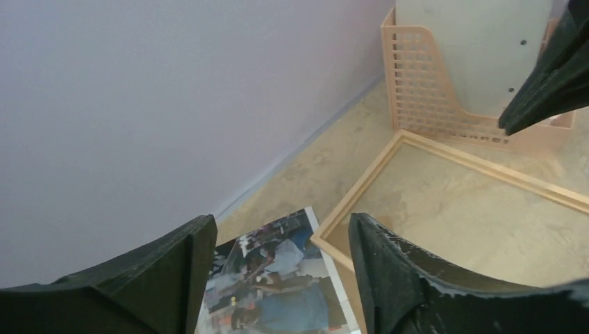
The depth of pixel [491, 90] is 568 millimetres.
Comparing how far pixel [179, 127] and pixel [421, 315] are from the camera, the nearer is pixel [421, 315].
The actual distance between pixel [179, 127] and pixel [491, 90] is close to 608 millimetres.
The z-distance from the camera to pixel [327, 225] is 623 millimetres.
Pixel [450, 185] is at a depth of 604 millimetres.
